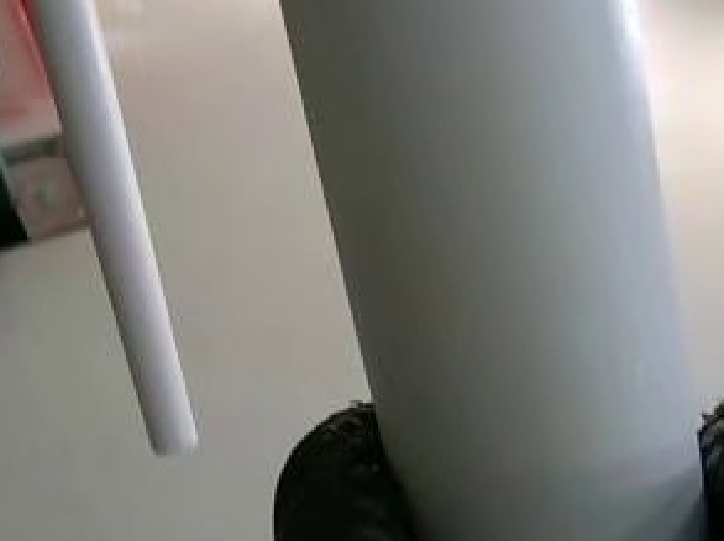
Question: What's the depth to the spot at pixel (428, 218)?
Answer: 70 mm

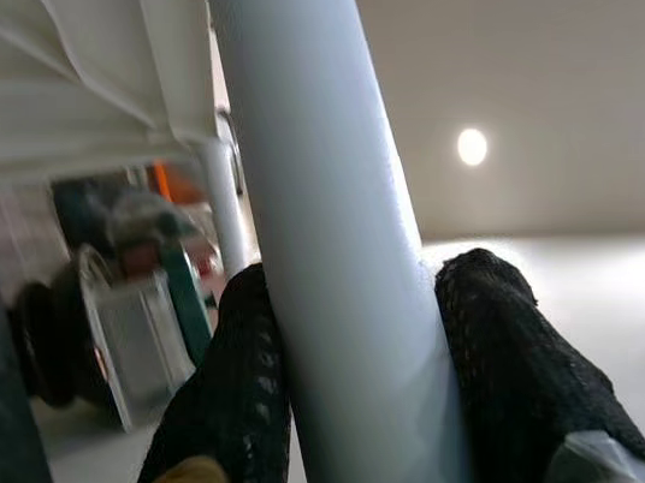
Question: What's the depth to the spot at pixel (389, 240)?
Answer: 76 mm

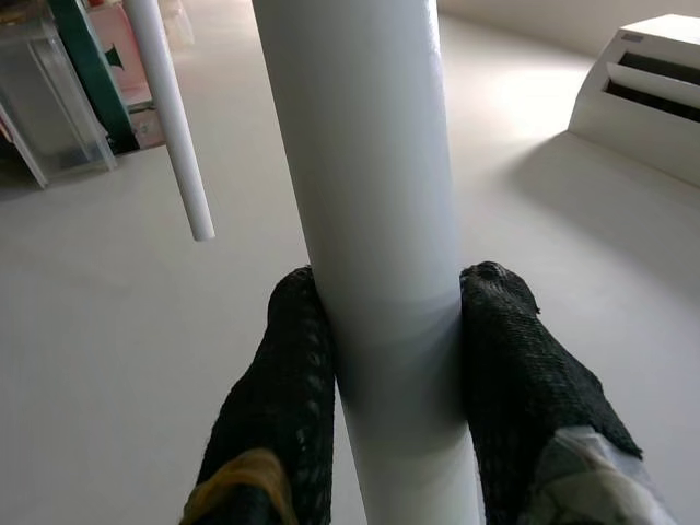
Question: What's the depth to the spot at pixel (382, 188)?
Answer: 65 mm

